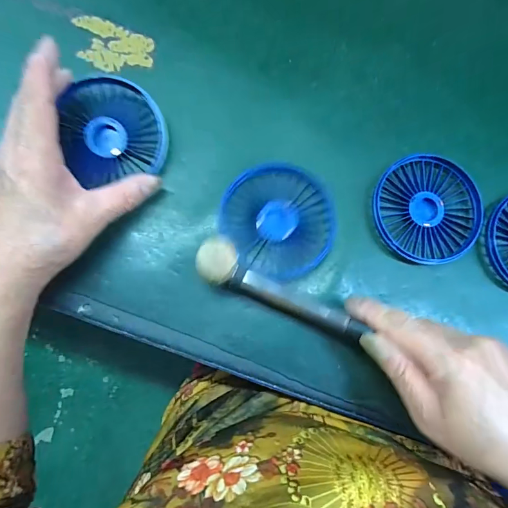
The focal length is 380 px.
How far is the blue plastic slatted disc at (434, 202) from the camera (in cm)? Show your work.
Endpoints: (372, 209), (483, 209)
Real size ≈ 9.0 cm
Size in pixels = 483 - 372 = 111 px
Distance from the camera = focal length × real size / size in pixels = 380 × 9.0 / 111 = 30.8 cm
